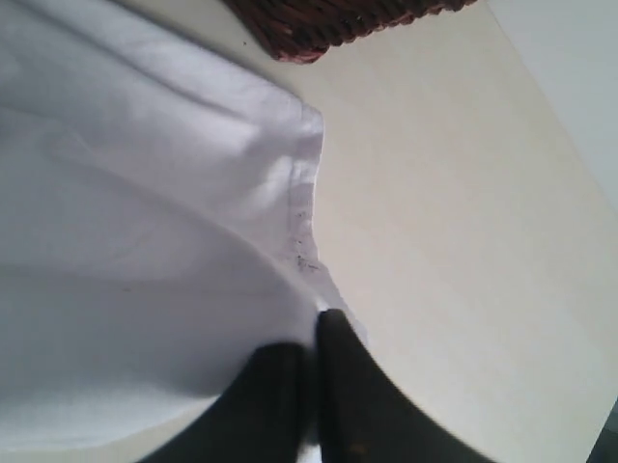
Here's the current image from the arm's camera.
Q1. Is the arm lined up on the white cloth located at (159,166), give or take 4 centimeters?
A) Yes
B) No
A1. B)

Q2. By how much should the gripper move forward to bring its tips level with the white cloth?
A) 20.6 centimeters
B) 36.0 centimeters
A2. A)

